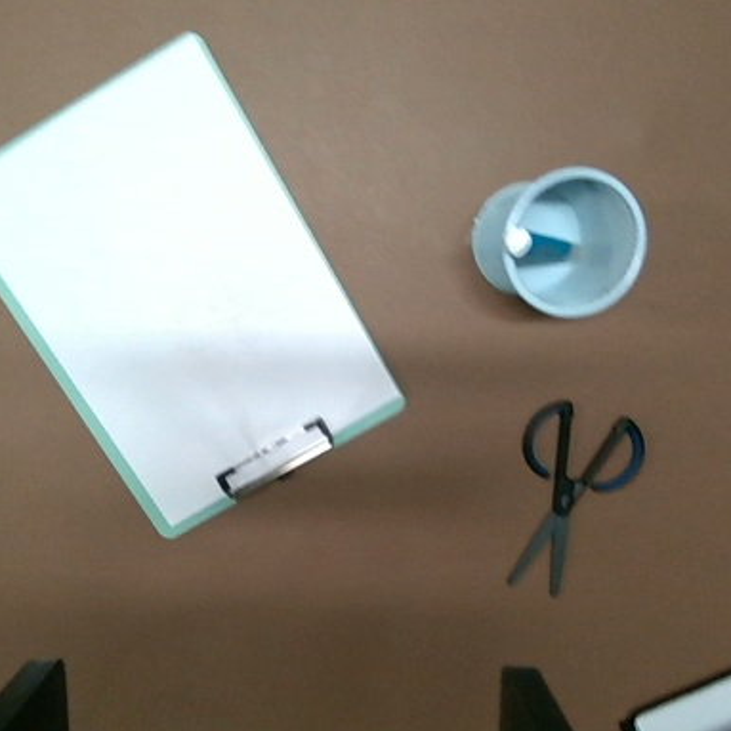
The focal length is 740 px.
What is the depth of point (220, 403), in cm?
56.6
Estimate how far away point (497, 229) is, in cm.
48.5
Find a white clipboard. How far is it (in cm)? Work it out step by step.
Position in the image: (136, 229)
Endpoints: (63, 109), (272, 478)
Apparent size = sqrt((272 - 63)^2 + (478 - 109)^2) = 424 px
True size ≈ 30.6 cm
Distance from the camera = focal length * true size / apparent size = 740 * 30.6 / 424 = 53.4 cm
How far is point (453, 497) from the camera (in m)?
0.592
